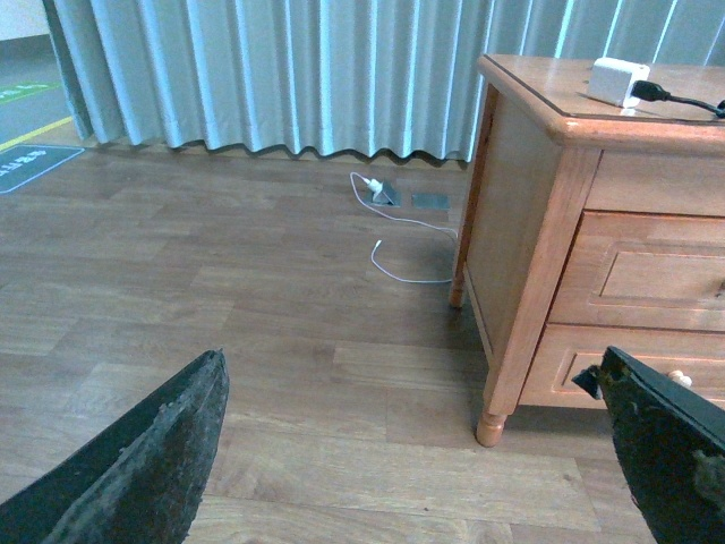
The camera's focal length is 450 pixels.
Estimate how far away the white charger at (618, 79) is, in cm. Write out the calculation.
Actual size ≈ 4.0 cm
Edge pixels: (613, 103), (623, 60)
Size in pixels = sqrt((623 - 613)^2 + (103 - 60)^2) = 44 px
Depth = focal length * actual size / size in pixels = 450 * 4.0 / 44 = 40.9 cm
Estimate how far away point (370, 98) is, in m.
1.683
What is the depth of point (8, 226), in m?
1.276
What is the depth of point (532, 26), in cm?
153.5
